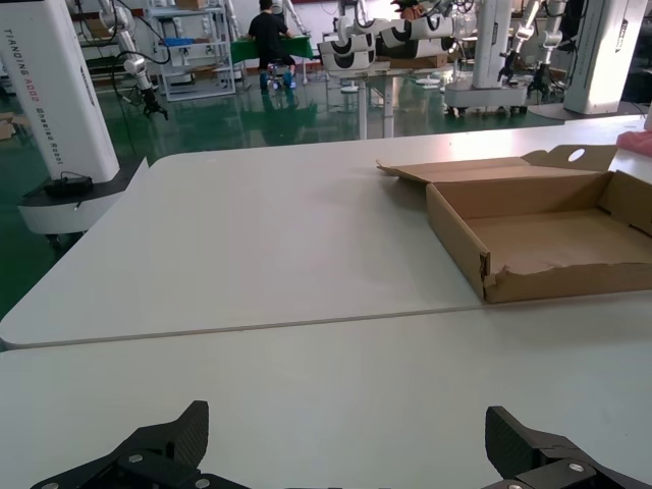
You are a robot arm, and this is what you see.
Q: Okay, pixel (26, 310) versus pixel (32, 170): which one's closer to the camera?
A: pixel (26, 310)
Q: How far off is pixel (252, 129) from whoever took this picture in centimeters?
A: around 375.6 cm
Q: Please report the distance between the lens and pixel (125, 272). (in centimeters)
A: around 46.7 cm
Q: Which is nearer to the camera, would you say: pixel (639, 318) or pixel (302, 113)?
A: pixel (639, 318)
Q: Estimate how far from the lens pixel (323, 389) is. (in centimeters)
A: around 30.5 cm
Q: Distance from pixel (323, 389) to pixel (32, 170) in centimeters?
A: around 389.4 cm
